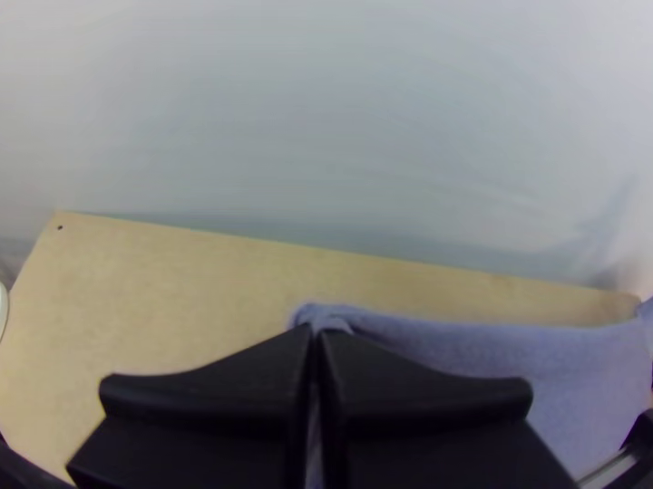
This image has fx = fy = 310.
Does the spot at pixel x=551, y=139 lie beyond 20 in of the camera?
Nope

what depth is the spot at pixel x=156, y=16 at
7 in

Determine whether the spot at pixel x=471, y=301 is located at a distance greater than 9 in from the camera.
Yep

